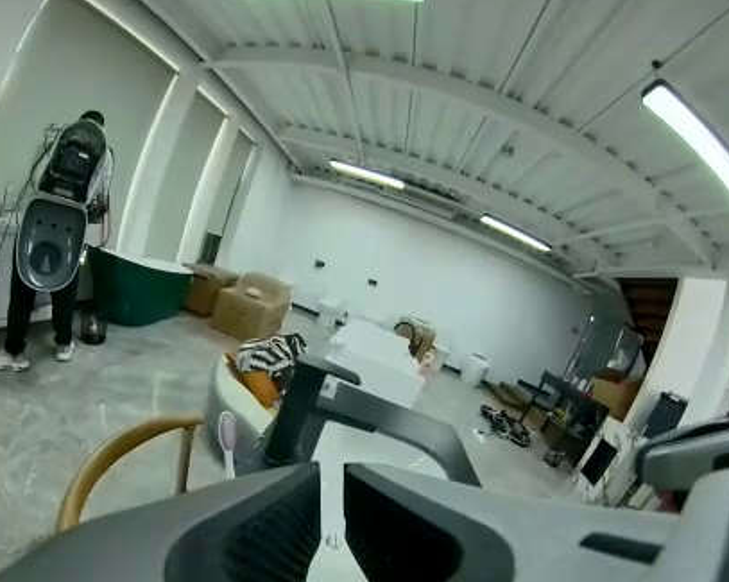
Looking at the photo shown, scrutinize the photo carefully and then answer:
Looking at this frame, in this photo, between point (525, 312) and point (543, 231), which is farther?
point (525, 312)

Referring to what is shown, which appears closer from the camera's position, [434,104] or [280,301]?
[434,104]

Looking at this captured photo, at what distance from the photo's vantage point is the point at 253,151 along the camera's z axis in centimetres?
379.9

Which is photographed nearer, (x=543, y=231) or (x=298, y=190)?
(x=543, y=231)

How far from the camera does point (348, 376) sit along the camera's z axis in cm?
36.9

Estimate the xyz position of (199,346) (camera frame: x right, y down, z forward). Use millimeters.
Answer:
(-1446, 461, 2068)

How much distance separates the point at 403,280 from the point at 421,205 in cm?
132.8

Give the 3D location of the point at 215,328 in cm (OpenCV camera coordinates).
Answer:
(-155.0, 36.4, 253.8)

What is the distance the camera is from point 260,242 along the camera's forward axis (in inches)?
183.46

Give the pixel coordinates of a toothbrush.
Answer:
(226, 439)

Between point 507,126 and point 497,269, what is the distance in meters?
2.959

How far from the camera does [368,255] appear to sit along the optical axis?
4.895 metres

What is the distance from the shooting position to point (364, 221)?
4.891 meters

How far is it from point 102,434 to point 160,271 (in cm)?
155.8

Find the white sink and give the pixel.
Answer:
(334,552)

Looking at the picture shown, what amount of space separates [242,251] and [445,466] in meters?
4.389

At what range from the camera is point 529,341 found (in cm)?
489.3

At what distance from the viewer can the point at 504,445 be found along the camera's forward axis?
253.4 centimetres

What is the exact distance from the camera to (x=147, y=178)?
214.3 centimetres
